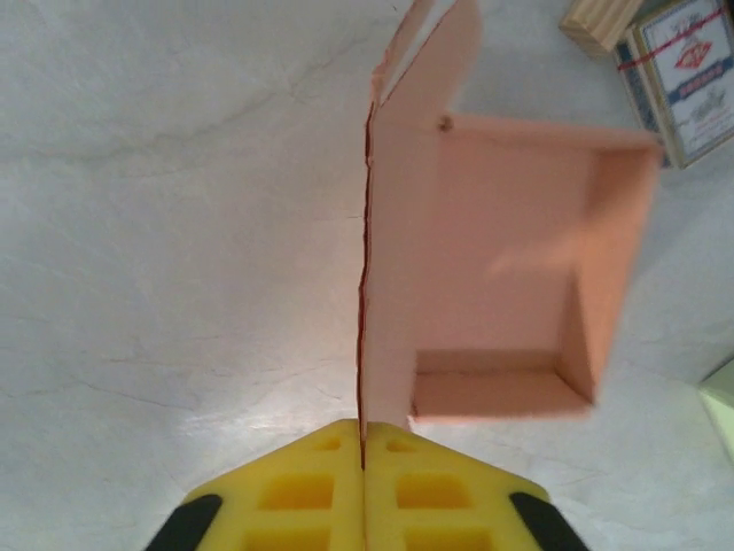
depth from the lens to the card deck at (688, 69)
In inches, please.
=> 9.9 in
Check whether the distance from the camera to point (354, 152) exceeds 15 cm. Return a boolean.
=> True
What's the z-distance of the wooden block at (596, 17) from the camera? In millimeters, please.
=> 240 mm
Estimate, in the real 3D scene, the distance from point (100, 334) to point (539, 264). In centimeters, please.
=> 25.0 cm
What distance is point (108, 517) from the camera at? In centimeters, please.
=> 25.8 cm
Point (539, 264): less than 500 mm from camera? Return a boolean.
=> True
